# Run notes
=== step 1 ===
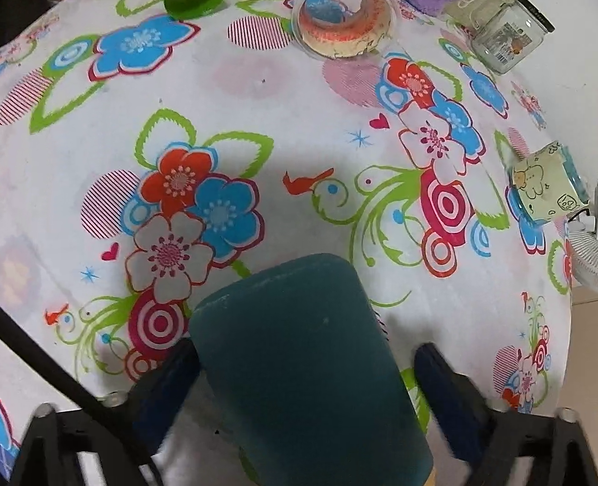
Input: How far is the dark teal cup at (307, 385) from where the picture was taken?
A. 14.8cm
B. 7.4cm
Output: B
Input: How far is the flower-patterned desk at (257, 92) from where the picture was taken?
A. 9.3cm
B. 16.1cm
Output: B
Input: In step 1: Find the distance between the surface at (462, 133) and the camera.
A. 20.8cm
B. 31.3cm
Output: A
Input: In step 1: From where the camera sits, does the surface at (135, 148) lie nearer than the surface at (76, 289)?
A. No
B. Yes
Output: A
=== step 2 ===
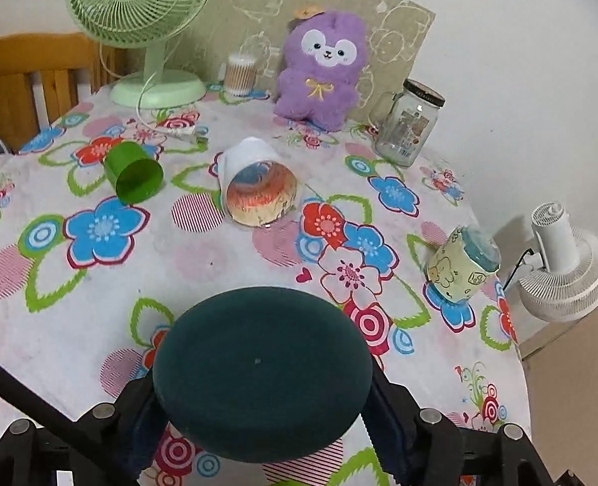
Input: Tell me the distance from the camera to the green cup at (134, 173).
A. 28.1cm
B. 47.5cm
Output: A
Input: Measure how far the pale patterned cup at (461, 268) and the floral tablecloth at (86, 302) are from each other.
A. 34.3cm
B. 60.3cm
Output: A
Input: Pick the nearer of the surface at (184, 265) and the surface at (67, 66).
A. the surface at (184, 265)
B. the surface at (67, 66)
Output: A
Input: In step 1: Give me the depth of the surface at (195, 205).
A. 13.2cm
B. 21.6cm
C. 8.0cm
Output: A
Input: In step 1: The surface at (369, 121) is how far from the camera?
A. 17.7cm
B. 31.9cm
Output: A
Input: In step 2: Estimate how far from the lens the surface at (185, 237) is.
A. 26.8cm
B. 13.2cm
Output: A
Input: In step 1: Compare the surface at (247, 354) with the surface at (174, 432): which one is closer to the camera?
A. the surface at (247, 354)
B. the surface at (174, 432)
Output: A
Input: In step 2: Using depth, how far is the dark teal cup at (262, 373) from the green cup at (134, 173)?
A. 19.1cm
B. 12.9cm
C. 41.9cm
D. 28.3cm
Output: D
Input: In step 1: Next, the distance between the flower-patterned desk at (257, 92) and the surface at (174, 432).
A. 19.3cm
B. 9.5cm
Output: A
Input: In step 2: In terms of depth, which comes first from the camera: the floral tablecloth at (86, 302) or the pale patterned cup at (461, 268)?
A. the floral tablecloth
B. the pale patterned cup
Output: A
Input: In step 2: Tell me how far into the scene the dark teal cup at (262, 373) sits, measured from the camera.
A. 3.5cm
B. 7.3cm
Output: B
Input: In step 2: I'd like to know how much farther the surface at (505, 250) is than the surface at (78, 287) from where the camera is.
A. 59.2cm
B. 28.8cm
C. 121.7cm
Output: A
